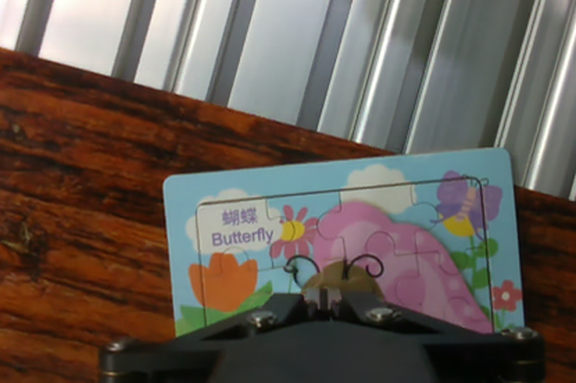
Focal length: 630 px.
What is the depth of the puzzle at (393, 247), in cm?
26.8
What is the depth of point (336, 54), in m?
0.271
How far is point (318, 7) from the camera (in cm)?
27.0
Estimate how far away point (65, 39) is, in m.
0.262
